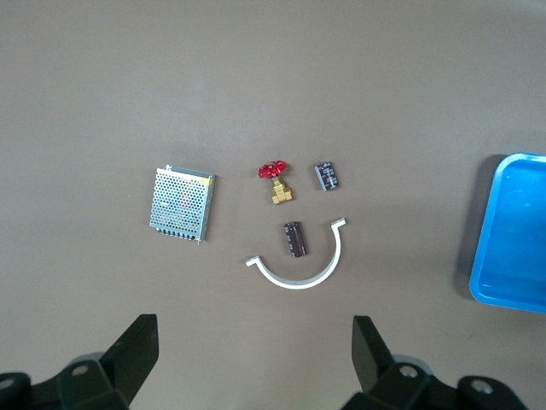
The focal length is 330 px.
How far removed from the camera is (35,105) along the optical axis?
2.112 feet

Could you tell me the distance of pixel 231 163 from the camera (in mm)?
620

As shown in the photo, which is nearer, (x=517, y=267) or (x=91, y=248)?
(x=517, y=267)

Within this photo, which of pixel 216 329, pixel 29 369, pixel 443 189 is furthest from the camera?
pixel 29 369

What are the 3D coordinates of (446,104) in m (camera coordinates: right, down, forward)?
(0.295, -0.179, 0.567)

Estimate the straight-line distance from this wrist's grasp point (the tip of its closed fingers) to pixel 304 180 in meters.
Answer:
0.464

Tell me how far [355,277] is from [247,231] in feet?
0.727

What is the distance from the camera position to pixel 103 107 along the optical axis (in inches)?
24.81

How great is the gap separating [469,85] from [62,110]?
0.751m

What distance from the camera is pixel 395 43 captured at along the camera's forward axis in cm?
56.2

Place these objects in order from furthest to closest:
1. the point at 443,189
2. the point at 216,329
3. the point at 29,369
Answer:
1. the point at 29,369
2. the point at 216,329
3. the point at 443,189

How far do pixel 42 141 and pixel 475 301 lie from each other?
2.925 ft

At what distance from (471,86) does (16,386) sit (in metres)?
0.670

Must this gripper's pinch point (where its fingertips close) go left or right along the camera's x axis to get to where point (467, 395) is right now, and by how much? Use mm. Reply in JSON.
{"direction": "right", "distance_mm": 65}

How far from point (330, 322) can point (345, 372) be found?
111 millimetres

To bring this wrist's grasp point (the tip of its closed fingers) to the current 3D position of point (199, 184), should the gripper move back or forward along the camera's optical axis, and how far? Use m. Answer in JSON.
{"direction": "forward", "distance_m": 0.432}

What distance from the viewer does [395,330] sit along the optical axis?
633mm

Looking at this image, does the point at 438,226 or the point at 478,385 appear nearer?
the point at 478,385

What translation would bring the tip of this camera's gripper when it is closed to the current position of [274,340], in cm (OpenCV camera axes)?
(0.7, 20.2, 49.8)

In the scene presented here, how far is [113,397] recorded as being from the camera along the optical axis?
0.085m

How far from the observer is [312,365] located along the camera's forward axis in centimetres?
66.1

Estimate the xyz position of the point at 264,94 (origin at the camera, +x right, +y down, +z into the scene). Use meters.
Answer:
(-0.021, -0.206, 0.596)

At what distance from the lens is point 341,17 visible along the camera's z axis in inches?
22.23

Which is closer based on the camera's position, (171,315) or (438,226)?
(438,226)

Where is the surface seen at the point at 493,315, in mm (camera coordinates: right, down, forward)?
(405, 199, 610)

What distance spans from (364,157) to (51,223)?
639 mm

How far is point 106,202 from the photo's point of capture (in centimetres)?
65.7
